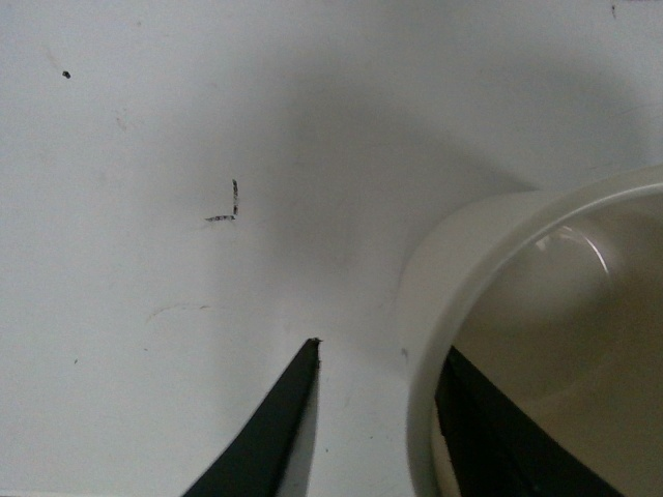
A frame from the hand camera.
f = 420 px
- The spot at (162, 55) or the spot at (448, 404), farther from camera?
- The spot at (162, 55), by depth.
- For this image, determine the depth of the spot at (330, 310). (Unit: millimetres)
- Around 156 mm.
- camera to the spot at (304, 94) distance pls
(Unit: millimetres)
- 147 mm, roughly.
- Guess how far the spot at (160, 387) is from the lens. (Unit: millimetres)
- I'd say 164 mm.
